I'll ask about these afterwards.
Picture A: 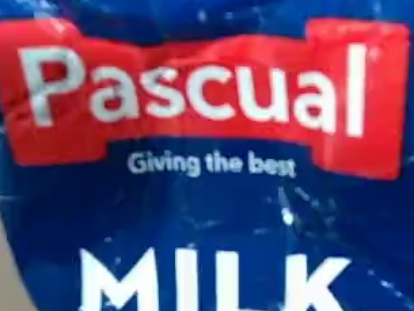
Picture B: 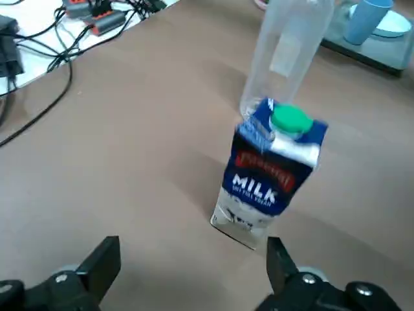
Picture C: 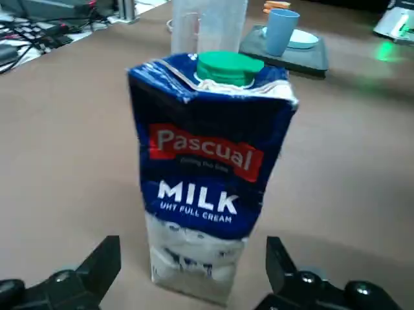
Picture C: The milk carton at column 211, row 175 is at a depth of 13.3 centimetres.
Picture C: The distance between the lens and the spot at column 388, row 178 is 37.5 centimetres.
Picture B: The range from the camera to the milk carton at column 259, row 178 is 23.0 centimetres.
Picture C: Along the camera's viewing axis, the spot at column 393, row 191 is 35.5 centimetres out.
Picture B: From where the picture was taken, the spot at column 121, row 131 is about 44.0 centimetres away.
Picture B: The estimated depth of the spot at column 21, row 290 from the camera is 9.5 centimetres.
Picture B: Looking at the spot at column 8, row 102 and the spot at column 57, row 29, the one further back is the spot at column 57, row 29.
